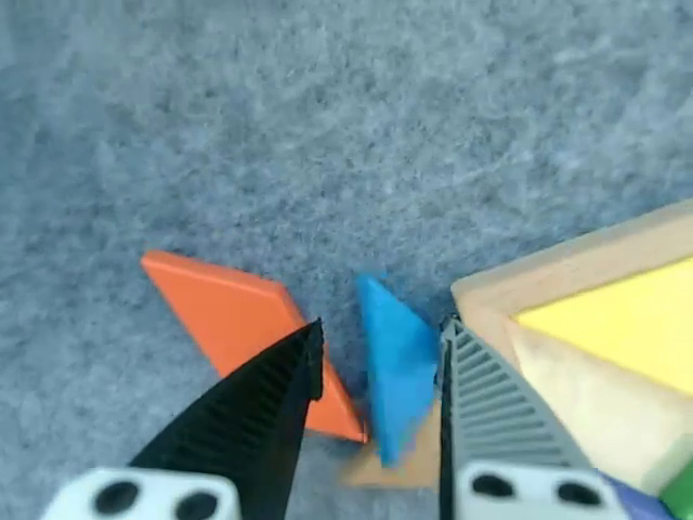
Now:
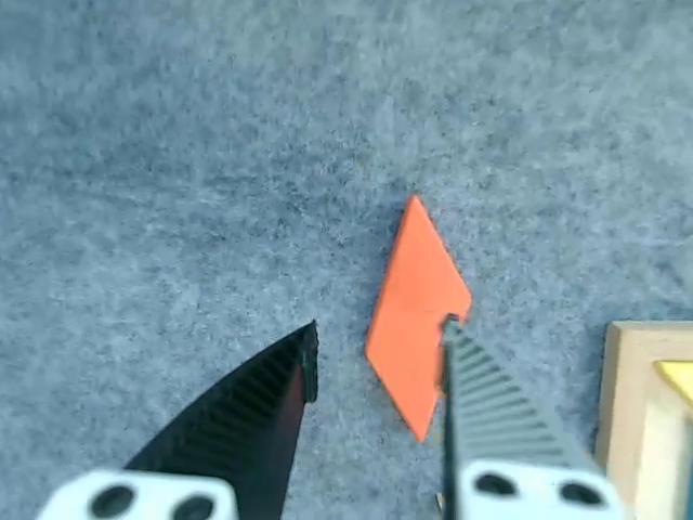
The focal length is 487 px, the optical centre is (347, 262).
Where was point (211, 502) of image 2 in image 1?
on the gripper
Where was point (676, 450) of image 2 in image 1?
[592, 391]
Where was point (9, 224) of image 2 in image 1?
out of view
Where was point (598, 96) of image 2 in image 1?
[323, 33]
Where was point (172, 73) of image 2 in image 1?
out of view
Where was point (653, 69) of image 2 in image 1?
out of view
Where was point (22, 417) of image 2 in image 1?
out of view
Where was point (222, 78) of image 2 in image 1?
out of view
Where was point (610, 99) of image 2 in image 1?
[338, 30]
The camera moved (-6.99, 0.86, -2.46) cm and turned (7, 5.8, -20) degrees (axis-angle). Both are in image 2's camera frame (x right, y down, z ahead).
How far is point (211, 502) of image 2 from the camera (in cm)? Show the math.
In image 1: it moves with the camera, so can't triangulate
Estimated depth ≈ 7.2 cm
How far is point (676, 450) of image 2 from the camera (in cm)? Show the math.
In image 1: (592, 391)
Lens distortion: small
Without the rotation = (592, 391) rotated by (-7, -5.8, 20) degrees = (476, 519)
Shift in x = 476 - 676 = -200 px
Pixels from centre = 476 - 347 = 129 px
Depth = (focal length · move right - pixels from centre · move ahead) / shift = (487 · (-6.99) - 129 · (-2.46)) / (-200) = (-3404.13 - (-317.34)) / (-200) = -3086.79 / (-200) = 15.4 cm
